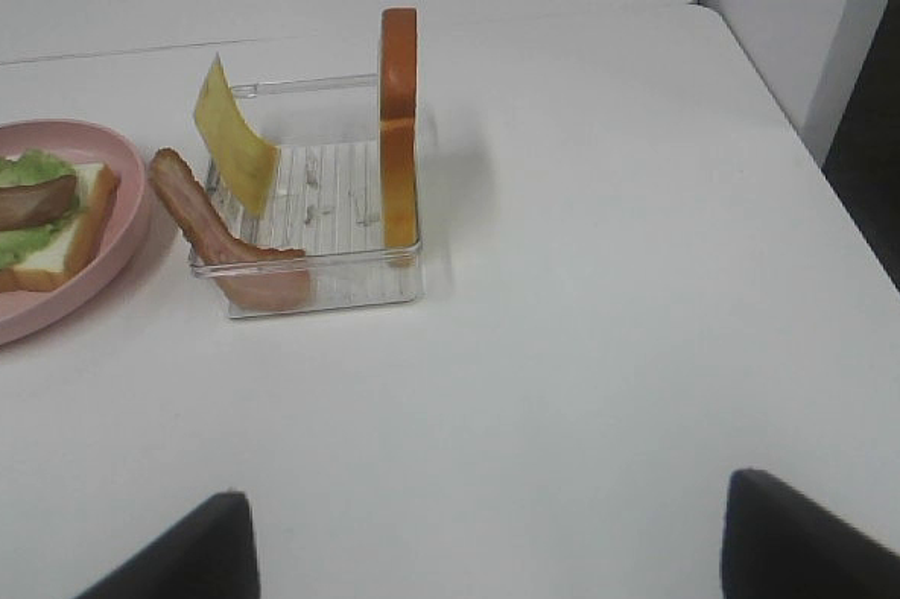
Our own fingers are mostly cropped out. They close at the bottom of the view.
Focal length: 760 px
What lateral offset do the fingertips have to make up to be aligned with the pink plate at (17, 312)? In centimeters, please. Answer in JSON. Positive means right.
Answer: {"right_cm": -25.8}
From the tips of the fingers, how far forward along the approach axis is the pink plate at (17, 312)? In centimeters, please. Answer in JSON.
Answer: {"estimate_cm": 32.3}
